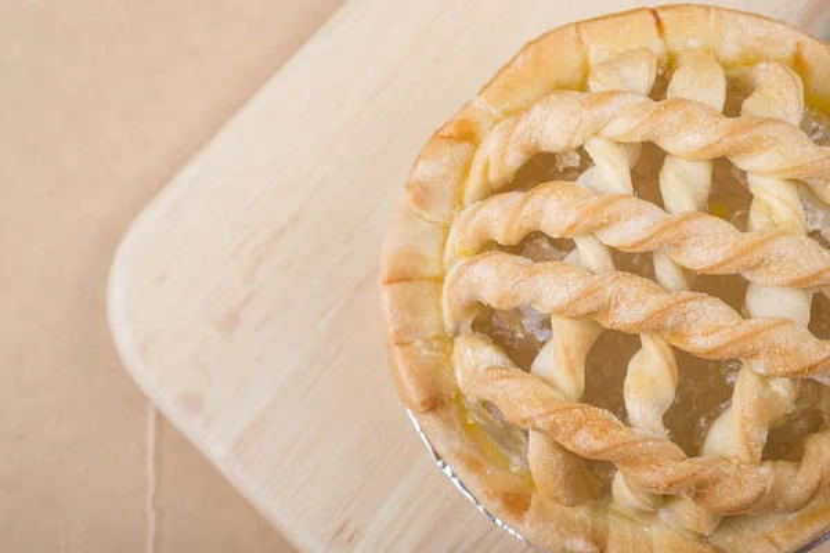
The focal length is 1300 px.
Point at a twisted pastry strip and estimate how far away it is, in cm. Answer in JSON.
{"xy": [684, 201], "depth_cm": 33.4}
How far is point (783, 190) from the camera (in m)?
0.333
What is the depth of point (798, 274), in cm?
32.3
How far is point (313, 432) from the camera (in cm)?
42.8
